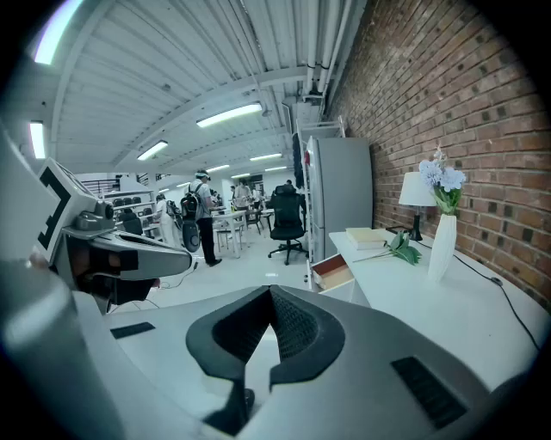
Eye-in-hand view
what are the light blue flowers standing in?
a white vase
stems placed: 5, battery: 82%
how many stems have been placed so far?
5 stems
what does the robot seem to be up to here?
it seems to be working at a white table with flowers on it, but the exact task isn't clear.
Where along the depth axis is the spot at pixel (207, 223), counting from the camera? Answer in m.
1.982 meters
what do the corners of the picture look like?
dark, from the fisheye lens
